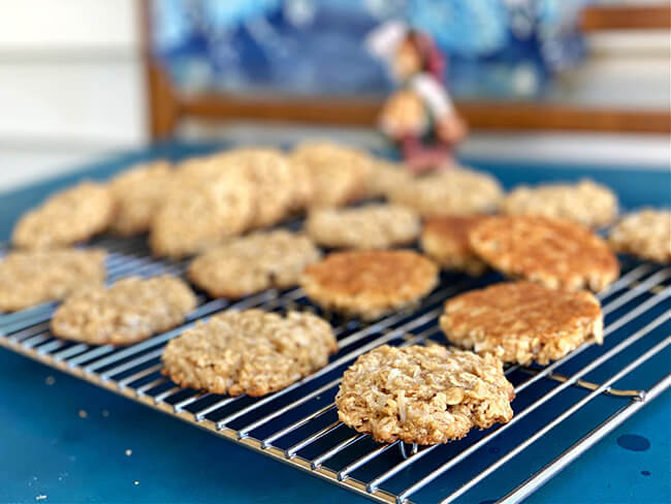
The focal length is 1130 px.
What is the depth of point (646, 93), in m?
0.87
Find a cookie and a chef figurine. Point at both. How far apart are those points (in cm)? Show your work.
Cookie: pixel (422, 395), depth: about 43.9 cm
Chef figurine: pixel (417, 98), depth: about 72.1 cm
Offset in the image plane: about 15.4 cm
Depth offset = 72.1 - 43.9 = 28.2 cm
Straight-line distance = sqrt(offset in the image plane^2 + depth offset^2) = sqrt(15.4^2 + 28.2^2) = 32.1 cm
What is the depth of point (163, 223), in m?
0.64
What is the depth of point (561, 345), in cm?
47.9
